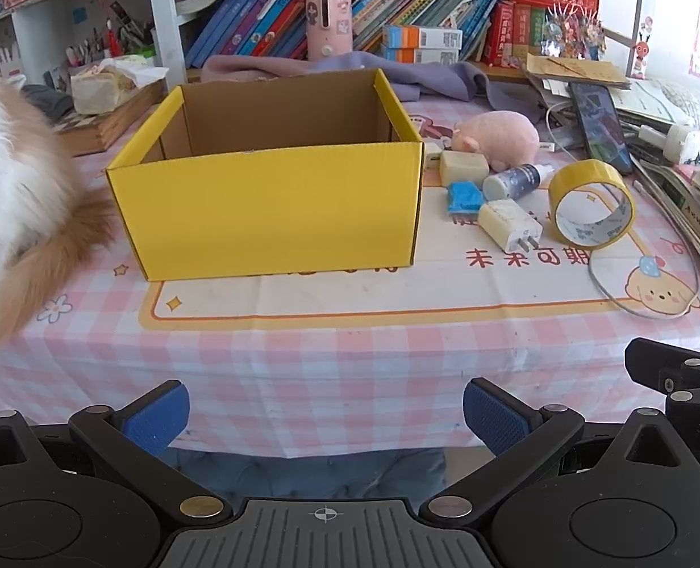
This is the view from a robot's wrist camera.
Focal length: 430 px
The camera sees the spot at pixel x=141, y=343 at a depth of 308 mm.
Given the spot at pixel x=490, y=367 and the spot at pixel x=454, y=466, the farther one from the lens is the spot at pixel x=454, y=466.
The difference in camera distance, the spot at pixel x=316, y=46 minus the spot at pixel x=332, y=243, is 342 mm.
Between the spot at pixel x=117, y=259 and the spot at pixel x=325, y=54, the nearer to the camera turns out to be the spot at pixel x=117, y=259.
